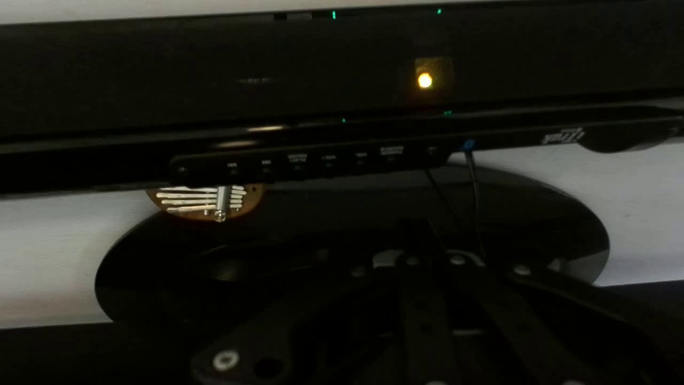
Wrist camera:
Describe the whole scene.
A dark screen-like device with a row of small labels along its lower edge stretches across the top, above a glossy black oval base. A small thumb piano with metal tines is partly tucked beneath the device at the left. Black gripper parts with metal screws fill the bottom of the view.
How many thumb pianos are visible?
Just one.
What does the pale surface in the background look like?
It is a plain, light grey or whitish surface, dimly lit.
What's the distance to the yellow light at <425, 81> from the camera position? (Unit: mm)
163 mm
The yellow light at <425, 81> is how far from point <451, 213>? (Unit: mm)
140 mm
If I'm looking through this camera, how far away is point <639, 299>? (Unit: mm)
291 mm
